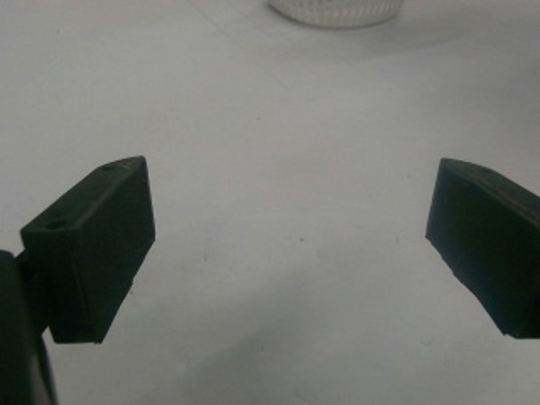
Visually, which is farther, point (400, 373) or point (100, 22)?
point (100, 22)

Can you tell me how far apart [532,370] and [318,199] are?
0.346 ft

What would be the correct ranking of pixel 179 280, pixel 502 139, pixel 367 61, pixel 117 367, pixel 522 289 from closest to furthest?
pixel 522 289 < pixel 117 367 < pixel 179 280 < pixel 502 139 < pixel 367 61

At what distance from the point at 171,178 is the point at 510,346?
0.16 metres

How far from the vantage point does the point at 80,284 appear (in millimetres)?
70

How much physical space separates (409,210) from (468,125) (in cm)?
9.1

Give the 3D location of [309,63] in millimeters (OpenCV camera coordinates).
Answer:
(29, -100, 263)

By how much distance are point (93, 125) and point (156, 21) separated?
5.32 inches

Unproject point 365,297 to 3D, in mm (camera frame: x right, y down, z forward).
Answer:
(38, 38, 144)

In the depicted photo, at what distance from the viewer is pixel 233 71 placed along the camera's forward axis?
0.25 meters

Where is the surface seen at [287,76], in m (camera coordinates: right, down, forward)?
(0.012, -0.085, 0.249)

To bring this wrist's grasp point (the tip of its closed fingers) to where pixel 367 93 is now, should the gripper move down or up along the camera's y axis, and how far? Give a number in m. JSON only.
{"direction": "up", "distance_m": 0.068}

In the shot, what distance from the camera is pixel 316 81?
0.25 meters

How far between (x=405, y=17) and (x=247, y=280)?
0.988 feet

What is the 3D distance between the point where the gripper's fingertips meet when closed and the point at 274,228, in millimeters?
59

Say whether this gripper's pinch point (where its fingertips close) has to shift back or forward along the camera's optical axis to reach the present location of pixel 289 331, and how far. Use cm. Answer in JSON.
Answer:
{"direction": "forward", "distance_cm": 2.6}

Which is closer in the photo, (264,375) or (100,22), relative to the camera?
(264,375)

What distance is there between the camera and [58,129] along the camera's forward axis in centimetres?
19.8

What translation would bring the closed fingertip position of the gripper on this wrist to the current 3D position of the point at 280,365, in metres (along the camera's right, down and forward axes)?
(-0.002, 0.061, 0.018)

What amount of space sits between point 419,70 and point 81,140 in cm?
23.1

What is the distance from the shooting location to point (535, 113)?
0.789ft

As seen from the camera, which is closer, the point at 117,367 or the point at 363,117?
the point at 117,367

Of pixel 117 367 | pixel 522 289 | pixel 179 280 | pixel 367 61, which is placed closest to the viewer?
pixel 522 289

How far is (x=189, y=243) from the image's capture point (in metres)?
0.16

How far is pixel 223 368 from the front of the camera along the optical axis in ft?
0.41

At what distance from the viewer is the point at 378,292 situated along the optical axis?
14.6 cm

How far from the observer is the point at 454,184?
3.59 inches
